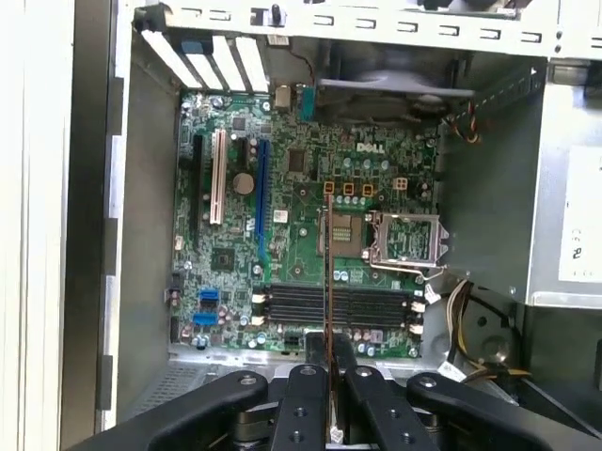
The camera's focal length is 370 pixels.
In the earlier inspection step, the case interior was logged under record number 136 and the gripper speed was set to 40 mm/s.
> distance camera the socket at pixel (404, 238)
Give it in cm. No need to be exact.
36 cm
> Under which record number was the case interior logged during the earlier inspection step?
The case interior was logged under record number 136.
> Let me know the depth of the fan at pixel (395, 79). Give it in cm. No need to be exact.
21 cm
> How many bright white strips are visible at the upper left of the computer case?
There are four bright white strips.
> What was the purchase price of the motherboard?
The photo cannot show this.
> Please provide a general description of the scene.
The photo looks down into an open metal computer case containing a green Dell motherboard with various slots and connectors. A black gripper at the bottom edge holds a thin, upright board above the motherboard. Cables are visible on the right side of the case.
